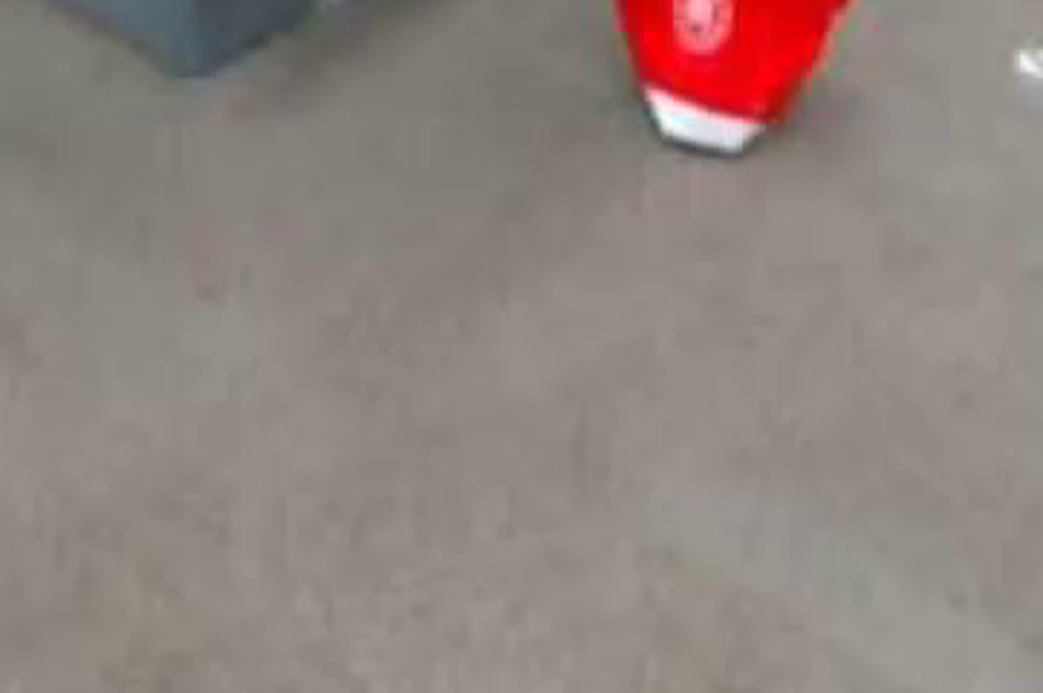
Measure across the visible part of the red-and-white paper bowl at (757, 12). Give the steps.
Real span ≈ 12.9 cm
Edges: (621, 25), (848, 4)
Span in the image = √((848 - 621)² + (25 - 4)²) = 228 px
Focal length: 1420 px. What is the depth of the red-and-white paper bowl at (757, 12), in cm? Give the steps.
Depth = focal length · real span / span in the image = 1420 · 12.9 / 228 = 80.3 cm
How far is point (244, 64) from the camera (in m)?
0.92
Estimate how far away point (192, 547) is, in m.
0.64
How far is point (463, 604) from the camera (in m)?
0.61
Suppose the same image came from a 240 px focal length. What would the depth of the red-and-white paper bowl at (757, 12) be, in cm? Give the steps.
Depth = focal length · real span / span in the image = 240 · 12.9 / 228 = 13.6 cm
